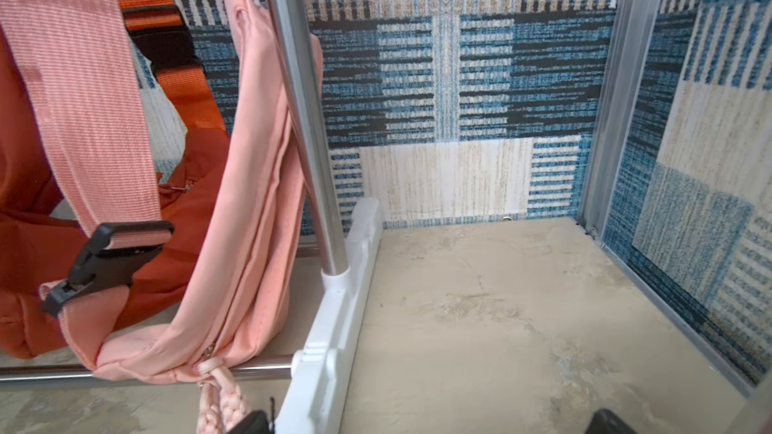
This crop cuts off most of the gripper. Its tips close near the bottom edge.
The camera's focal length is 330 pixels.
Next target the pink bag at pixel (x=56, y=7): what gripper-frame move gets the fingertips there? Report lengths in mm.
Left: 187 mm, up: 115 mm and forward: 130 mm.

